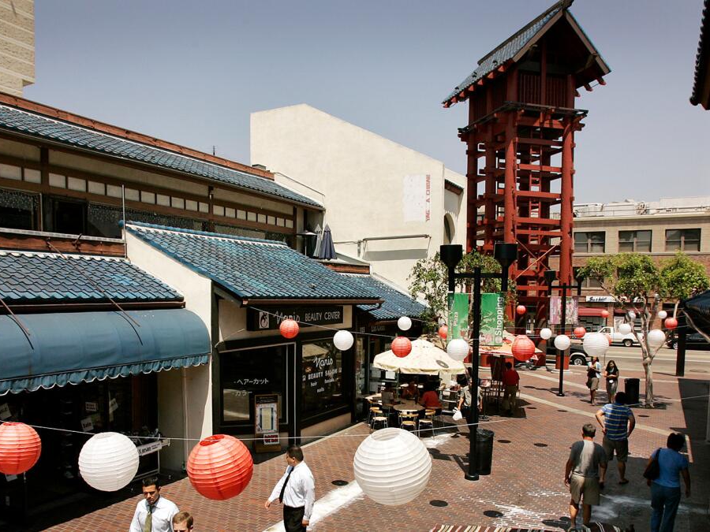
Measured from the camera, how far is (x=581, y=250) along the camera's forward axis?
48634mm

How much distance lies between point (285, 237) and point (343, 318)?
5726 millimetres

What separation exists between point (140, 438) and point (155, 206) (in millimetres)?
6482

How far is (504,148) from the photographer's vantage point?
29681mm

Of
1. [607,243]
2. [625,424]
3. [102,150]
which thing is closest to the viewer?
[625,424]

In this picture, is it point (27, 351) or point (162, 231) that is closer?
point (27, 351)

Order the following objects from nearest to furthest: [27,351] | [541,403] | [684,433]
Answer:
[27,351] < [684,433] < [541,403]

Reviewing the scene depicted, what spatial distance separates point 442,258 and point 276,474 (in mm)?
6118

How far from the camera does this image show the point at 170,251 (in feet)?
41.2

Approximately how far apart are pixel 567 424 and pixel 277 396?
9318mm

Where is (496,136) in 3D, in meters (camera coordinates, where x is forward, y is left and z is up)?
(30.66, -8.19, 7.48)

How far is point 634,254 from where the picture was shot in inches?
1423

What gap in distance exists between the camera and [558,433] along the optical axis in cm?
1560

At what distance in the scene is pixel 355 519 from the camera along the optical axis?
32.0ft

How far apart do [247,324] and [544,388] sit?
608 inches

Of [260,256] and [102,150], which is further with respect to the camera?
[260,256]

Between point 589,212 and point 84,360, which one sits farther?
point 589,212

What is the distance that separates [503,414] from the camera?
18006mm

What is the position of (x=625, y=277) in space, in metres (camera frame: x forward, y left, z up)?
(25.05, -12.88, -0.56)

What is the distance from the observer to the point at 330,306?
15186 millimetres

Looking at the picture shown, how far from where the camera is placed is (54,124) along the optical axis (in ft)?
46.3

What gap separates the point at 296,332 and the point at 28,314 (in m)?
5.12

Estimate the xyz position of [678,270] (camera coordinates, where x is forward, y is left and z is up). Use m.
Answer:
(23.30, -14.41, -0.21)
